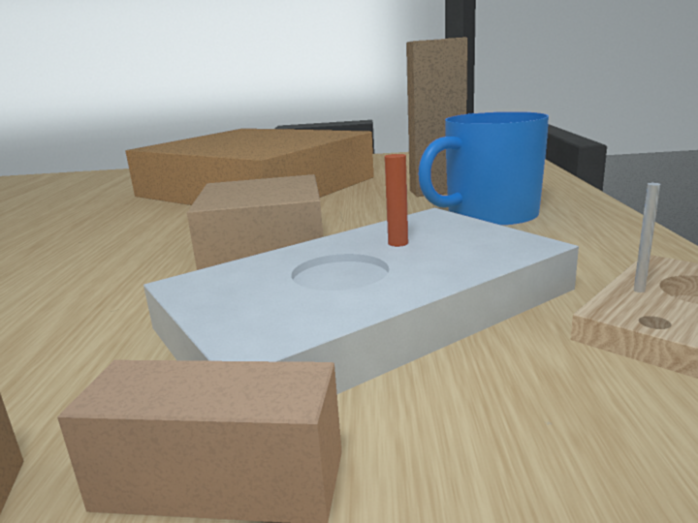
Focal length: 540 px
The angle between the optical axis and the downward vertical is 69 degrees.
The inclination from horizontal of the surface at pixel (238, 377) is 0 degrees.
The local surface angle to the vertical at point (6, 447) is 0 degrees.
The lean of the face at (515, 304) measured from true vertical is 0 degrees.
